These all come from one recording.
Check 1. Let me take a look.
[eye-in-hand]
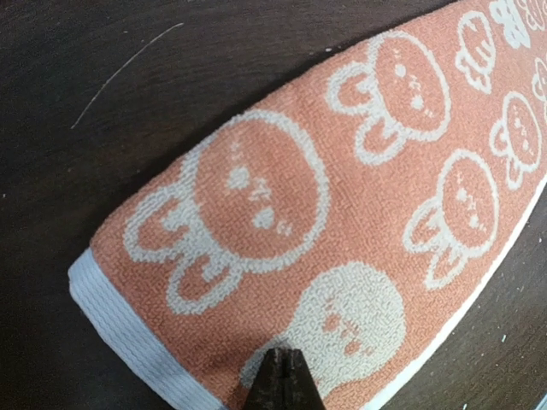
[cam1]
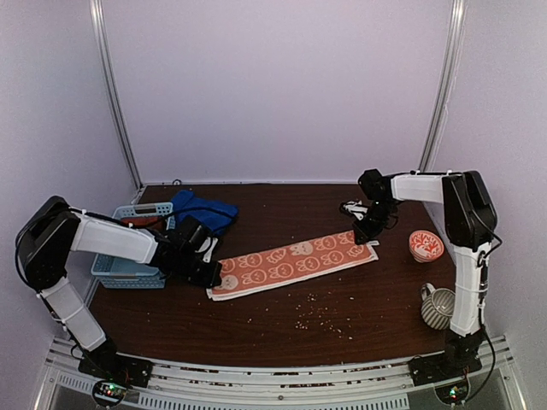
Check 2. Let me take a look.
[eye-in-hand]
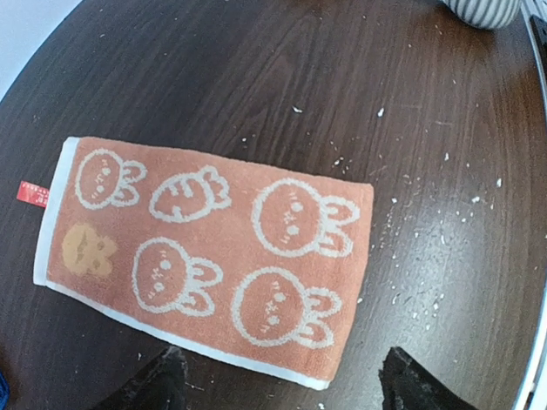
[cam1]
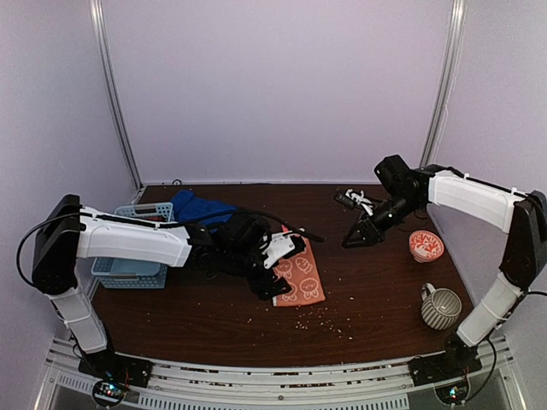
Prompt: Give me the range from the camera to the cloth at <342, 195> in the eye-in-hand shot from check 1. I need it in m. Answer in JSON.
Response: {"result_m": 0.094}

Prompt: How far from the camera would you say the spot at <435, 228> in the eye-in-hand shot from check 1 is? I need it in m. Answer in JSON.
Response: {"result_m": 0.103}

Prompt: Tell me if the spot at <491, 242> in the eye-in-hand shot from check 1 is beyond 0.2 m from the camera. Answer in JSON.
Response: {"result": false}

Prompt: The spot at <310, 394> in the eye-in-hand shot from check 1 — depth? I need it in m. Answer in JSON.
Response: {"result_m": 0.064}

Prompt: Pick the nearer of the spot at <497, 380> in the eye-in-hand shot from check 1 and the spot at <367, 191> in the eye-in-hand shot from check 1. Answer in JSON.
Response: {"result": "spot at <367, 191> in the eye-in-hand shot from check 1"}

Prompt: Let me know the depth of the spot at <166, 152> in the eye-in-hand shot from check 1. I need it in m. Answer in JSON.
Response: {"result_m": 0.087}

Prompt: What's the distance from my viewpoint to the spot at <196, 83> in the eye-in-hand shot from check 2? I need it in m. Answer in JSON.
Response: {"result_m": 0.248}

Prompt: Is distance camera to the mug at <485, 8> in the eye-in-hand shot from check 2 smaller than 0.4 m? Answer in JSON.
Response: {"result": true}

